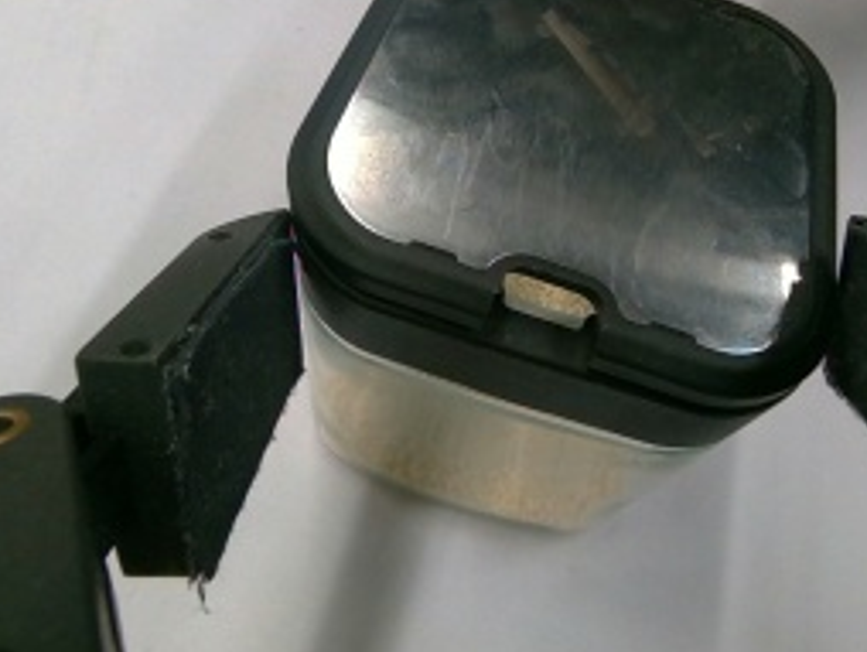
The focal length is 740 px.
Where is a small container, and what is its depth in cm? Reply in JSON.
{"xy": [564, 148], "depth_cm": 8.9}
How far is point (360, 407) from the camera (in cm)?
10.8
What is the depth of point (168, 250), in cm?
17.9
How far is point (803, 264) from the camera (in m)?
0.089
